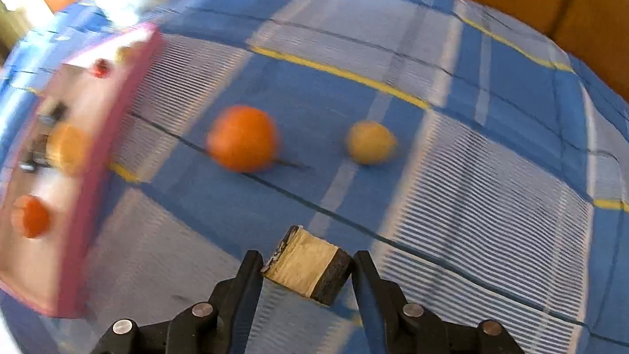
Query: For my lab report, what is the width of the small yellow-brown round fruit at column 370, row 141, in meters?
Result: 0.03 m, roughly.
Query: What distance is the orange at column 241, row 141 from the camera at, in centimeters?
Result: The depth is 15 cm.
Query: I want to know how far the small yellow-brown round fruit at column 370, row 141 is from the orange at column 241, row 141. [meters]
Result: I get 0.08 m.
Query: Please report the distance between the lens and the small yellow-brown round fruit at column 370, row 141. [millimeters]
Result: Around 161 mm.
